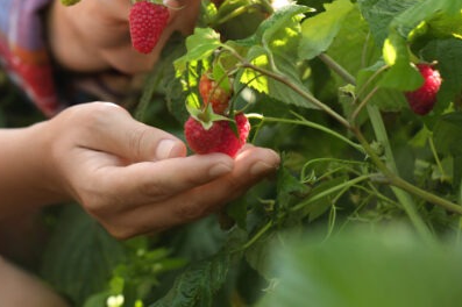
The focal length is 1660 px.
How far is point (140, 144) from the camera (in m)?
0.720
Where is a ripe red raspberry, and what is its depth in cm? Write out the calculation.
Location: (217, 135)
Edge pixels: (185, 137), (248, 133)
Apparent size = sqrt((248 - 185)^2 + (137 - 133)^2) = 63 px
Actual size: about 2.6 cm
Distance = focal length * actual size / apparent size = 1660 * 2.6 / 63 = 68.5 cm
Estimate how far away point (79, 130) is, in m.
0.755
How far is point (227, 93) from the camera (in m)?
0.686
